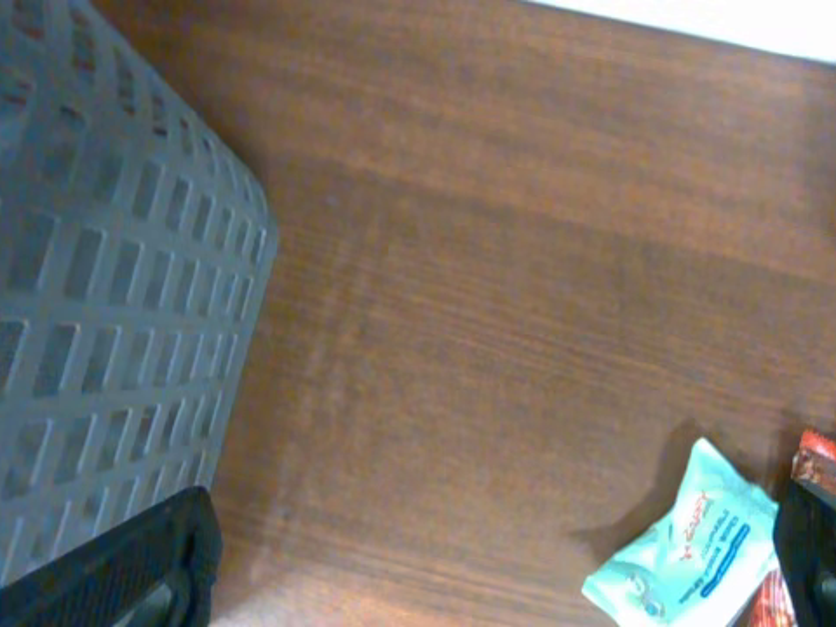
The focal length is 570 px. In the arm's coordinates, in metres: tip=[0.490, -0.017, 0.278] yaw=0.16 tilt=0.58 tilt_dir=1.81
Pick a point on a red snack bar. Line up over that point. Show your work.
Red snack bar: pixel (835, 467)
Where the gripper would land: (523, 417)
Offset right in the image ≈ 0.196 m
Offset up in the image ≈ -0.029 m
Image right, in the arm's axes = (cos(yaw), sin(yaw)) = (cos(0.16), sin(0.16)) = (0.987, 0.159)
Image up, in the arm's axes = (-sin(yaw), cos(yaw)) = (-0.159, 0.987)
Move = offset right × image right + offset up × image up = 0.196 × (0.987, 0.159) + (-0.029) × (-0.159, 0.987) = (0.198, 0.003) m
Goal = tip + move = (0.490, -0.017) + (0.198, 0.003) = (0.688, -0.014) m
Length of the move = √(0.198² + 0.003²) = 0.198 m
Lined up before the move (within 0.02 m)? 0.198 ≥ 0.02, so no
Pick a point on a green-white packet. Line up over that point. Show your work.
Green-white packet: pixel (683, 575)
Where the gripper would land: (523, 417)
Offset right in the image ≈ 0.097 m
Offset up in the image ≈ -0.092 m
Image right, in the arm's axes = (cos(yaw), sin(yaw)) = (cos(0.16), sin(0.16)) = (0.987, 0.159)
Image up, in the arm's axes = (-sin(yaw), cos(yaw)) = (-0.159, 0.987)
Move = offset right × image right + offset up × image up = 0.097 × (0.987, 0.159) + (-0.092) × (-0.159, 0.987) = (0.110, -0.075) m
Goal = tip + move = (0.490, -0.017) + (0.110, -0.075) = (0.600, -0.092) m
Length of the move = √(0.110² + (-0.075)²) = 0.133 m
Lined up before the move (within 0.02 m)? 0.133 ≥ 0.02, so no
